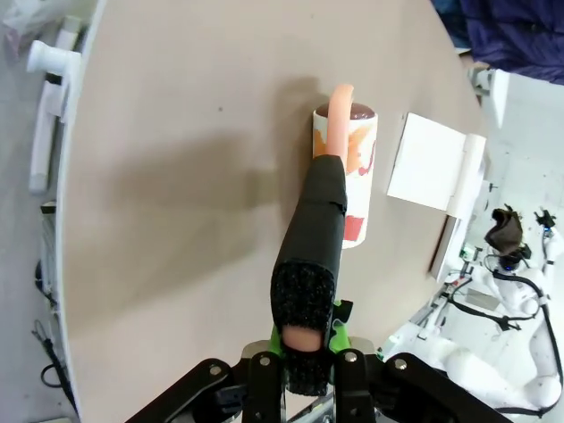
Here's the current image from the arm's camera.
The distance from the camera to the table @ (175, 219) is 0.17 metres.
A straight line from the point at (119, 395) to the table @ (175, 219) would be 0.13 metres long.
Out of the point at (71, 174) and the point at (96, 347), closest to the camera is the point at (71, 174).
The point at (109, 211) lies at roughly 0.14 metres from the camera.
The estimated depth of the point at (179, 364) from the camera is 0.20 metres.
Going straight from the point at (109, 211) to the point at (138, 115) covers 0.05 metres.
